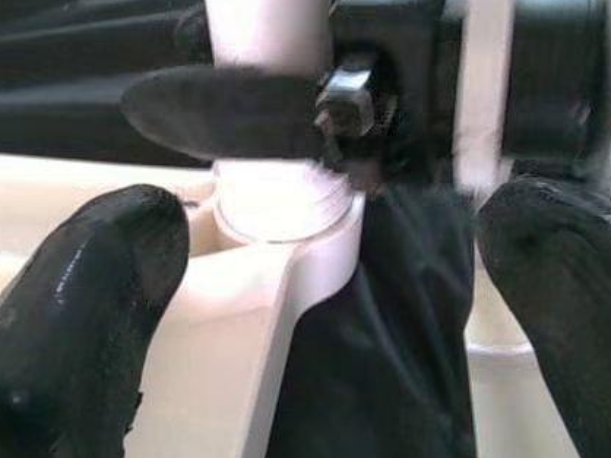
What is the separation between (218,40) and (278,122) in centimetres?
3.1

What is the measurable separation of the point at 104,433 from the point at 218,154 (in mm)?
96

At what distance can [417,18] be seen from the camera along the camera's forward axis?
13.0 cm

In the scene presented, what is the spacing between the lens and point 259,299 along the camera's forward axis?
0.178 m

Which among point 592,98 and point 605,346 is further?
point 592,98

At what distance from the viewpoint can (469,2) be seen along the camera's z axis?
0.127 metres

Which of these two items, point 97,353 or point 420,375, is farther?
point 420,375

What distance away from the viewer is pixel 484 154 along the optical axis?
0.145 metres

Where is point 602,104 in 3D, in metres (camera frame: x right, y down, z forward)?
(0.065, -0.027, 0.130)

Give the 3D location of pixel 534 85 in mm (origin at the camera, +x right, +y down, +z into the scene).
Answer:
(51, -32, 132)

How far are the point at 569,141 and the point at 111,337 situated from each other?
0.364 ft

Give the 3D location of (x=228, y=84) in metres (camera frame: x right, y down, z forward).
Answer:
(-0.019, -0.036, 0.143)

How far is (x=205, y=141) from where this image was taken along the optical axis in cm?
15.1

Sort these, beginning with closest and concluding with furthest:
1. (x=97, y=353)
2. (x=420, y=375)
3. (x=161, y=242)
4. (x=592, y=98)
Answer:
1. (x=97, y=353)
2. (x=161, y=242)
3. (x=592, y=98)
4. (x=420, y=375)

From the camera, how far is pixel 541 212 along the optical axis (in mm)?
82

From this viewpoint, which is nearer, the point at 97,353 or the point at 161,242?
the point at 97,353

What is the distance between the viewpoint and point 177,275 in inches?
3.89

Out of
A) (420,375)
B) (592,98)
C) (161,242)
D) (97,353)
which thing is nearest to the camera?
(97,353)

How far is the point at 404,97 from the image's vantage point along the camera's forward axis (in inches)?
5.58

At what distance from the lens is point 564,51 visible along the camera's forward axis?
128 millimetres

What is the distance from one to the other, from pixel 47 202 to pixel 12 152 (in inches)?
2.01

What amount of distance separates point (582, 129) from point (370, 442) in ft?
0.318

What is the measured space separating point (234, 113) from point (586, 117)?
8.1cm
